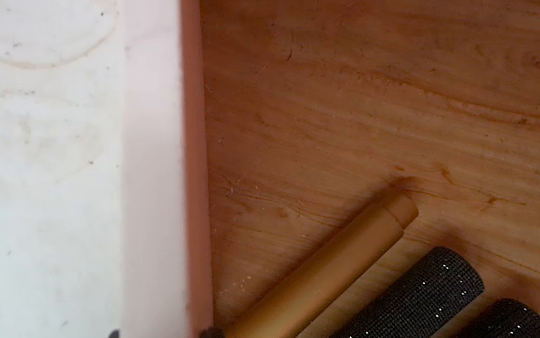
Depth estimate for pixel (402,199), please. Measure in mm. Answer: 355 millimetres.
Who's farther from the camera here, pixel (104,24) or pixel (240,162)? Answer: Pixel (240,162).
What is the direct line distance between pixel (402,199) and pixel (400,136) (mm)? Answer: 57 millimetres.
